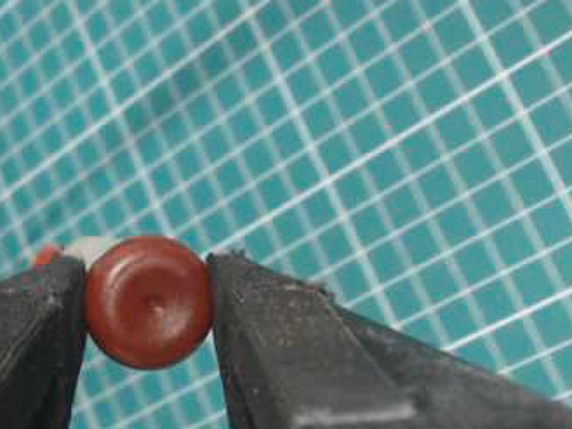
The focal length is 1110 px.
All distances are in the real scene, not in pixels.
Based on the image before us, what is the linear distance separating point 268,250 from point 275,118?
34mm

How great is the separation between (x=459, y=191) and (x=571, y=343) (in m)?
0.04

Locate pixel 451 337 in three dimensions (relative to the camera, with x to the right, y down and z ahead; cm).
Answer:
(3.8, 2.9, 26.4)

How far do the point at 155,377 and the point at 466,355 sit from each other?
91 millimetres

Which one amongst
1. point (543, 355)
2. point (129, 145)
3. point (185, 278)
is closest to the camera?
point (185, 278)

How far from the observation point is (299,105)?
0.930 feet

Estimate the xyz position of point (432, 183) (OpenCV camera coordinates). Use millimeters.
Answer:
(34, -7, 266)

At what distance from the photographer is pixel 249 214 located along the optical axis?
29.2cm

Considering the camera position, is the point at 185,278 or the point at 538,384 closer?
the point at 185,278

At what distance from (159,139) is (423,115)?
78mm

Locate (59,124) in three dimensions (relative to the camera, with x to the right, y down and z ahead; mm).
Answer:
(-67, -27, 324)

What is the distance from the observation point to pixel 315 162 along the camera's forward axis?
0.924 ft

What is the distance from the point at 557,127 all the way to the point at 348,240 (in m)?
0.06

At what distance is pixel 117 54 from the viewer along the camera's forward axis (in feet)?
1.02

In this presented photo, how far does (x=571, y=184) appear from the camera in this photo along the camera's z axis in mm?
250

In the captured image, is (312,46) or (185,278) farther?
(312,46)

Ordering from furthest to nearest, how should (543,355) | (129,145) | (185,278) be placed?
(129,145)
(543,355)
(185,278)

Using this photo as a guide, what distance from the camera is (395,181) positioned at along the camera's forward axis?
0.888 feet

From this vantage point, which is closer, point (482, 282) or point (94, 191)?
point (482, 282)

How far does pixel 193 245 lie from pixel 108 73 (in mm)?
57

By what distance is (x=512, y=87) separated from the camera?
256mm

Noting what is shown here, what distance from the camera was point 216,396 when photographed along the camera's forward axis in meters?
0.30

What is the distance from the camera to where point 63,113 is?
1.061 feet
